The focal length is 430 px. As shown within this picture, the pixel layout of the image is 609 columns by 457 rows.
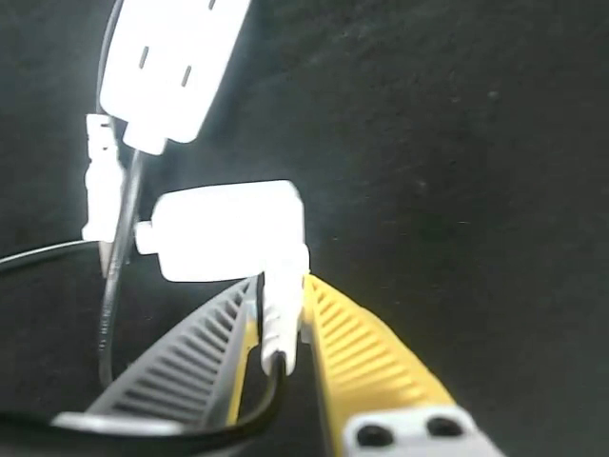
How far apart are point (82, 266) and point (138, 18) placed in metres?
0.093

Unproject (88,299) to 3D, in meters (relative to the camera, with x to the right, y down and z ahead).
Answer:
(-0.079, 0.029, 0.167)

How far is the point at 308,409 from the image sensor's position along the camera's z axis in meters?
0.207

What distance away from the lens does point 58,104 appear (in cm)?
14.0

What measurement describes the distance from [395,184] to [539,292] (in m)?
0.094

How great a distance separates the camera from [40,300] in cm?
16.4

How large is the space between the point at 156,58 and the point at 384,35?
0.078m

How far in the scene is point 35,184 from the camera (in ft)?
0.485

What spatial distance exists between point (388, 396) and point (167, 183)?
0.106 meters

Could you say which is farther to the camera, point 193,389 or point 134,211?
point 134,211

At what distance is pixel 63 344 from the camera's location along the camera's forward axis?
17.3 cm

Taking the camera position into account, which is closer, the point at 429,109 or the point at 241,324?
the point at 241,324

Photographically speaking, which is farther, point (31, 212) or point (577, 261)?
point (577, 261)

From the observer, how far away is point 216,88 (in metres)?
0.123

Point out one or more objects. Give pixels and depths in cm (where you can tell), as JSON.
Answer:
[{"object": "thin dark cord", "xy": [112, 286]}, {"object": "held plug", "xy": [278, 328], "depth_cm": 11.4}]

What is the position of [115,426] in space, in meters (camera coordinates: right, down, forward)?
(-0.027, 0.031, 0.066)

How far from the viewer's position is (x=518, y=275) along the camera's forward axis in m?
0.197

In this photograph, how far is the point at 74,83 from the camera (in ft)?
0.454
